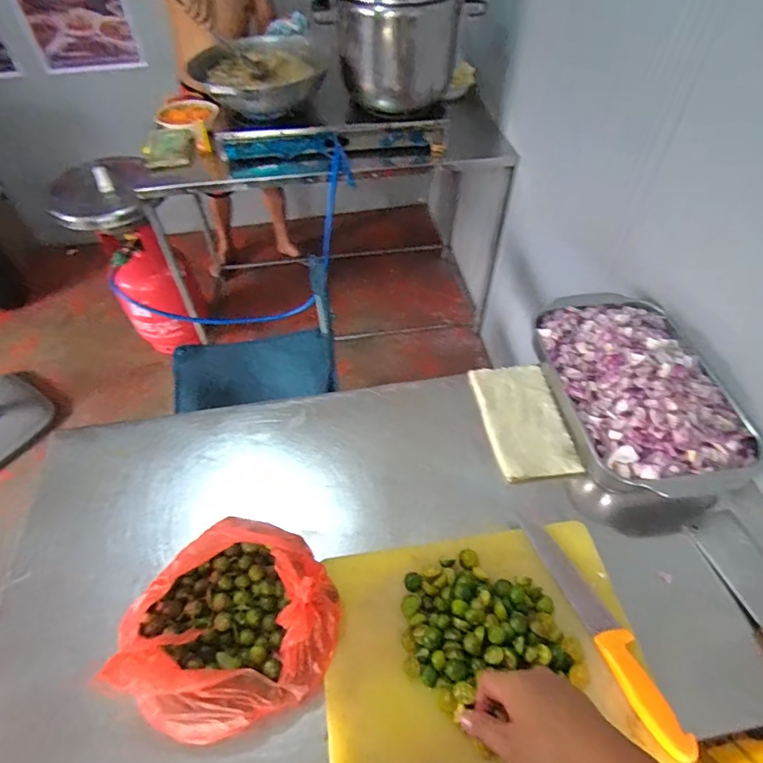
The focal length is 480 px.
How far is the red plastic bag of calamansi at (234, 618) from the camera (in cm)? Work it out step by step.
Endpoints: (309, 547), (152, 727)
True span ≈ 30.7 cm
Apparent span = √((309 - 152)² + (727 - 547)²) = 239 px
Depth = focal length × true span / apparent span = 480 × 30.7 / 239 = 61.7 cm
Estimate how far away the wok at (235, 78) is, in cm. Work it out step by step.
Endpoints: (185, 78), (325, 77)
True span ≈ 39.6 cm
Apparent span = √((325 - 185)² + (78 - 77)²) = 140 px
Depth = focal length × true span / apparent span = 480 × 39.6 / 140 = 135.8 cm
